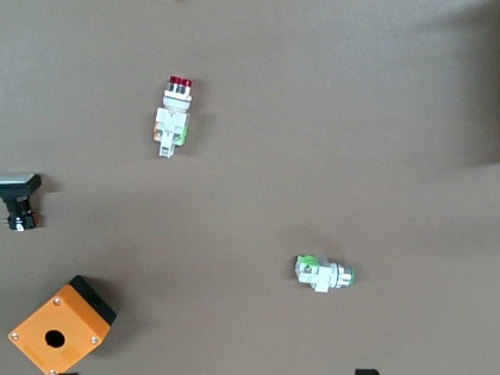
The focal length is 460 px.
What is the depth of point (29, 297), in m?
0.550
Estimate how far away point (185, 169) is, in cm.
51.7
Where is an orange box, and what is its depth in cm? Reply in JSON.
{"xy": [73, 322], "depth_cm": 48.8}
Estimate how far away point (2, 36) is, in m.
0.481
